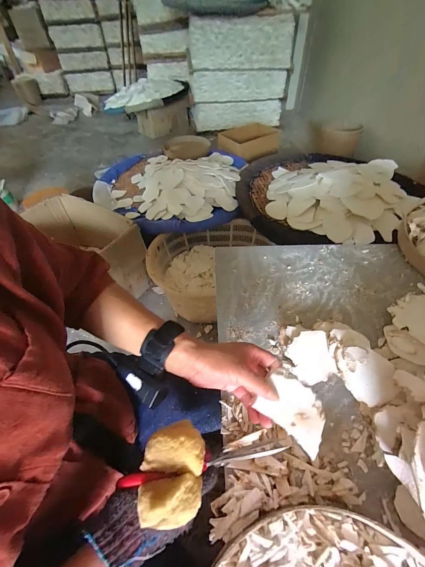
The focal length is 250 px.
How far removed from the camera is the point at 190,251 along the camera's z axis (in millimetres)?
1231

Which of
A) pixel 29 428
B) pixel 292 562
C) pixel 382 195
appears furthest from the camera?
pixel 382 195

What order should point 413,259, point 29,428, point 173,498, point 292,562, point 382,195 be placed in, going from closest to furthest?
point 29,428 < point 173,498 < point 292,562 < point 413,259 < point 382,195

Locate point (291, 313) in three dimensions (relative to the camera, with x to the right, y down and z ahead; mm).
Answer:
(153, 58, 493)

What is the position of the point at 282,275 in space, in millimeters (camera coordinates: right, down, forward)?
(153, -18, 556)

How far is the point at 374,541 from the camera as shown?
10.99 inches

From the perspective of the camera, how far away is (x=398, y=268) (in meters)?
0.57

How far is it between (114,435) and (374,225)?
111.2 cm

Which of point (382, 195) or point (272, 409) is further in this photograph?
point (382, 195)

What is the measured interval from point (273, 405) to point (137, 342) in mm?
184

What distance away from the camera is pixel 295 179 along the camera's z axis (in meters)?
1.22

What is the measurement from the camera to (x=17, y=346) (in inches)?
7.87

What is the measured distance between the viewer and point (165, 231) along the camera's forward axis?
114.0 cm

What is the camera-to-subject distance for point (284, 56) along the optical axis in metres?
2.17

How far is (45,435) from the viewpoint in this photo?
0.21m

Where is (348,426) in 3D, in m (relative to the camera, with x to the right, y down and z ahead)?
(0.197, 0.207, 0.369)

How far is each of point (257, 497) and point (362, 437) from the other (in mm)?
175

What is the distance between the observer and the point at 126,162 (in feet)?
5.73

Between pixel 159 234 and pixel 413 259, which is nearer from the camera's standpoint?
pixel 413 259

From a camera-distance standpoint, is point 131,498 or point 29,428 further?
point 131,498

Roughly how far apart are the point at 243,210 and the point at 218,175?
228mm

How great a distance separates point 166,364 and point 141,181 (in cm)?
133.8

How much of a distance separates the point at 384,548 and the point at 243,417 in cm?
19.2
